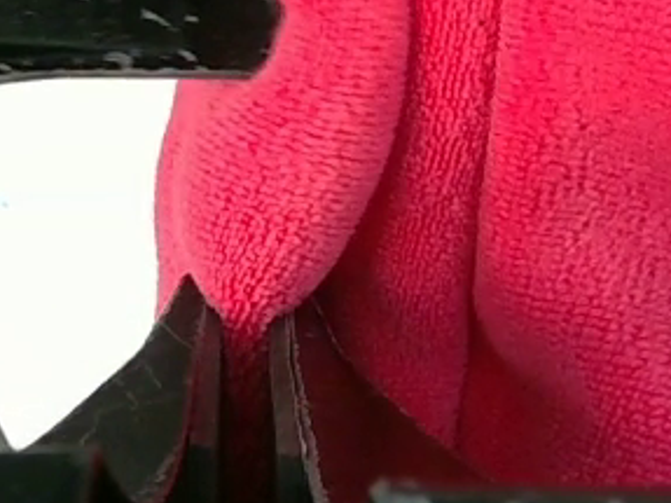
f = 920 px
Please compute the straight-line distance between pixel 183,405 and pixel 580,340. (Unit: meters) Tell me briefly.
roughly 0.058 metres
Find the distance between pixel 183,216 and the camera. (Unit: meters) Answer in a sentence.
It's 0.128 metres away.
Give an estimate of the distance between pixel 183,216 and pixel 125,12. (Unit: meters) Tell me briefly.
roughly 0.030 metres
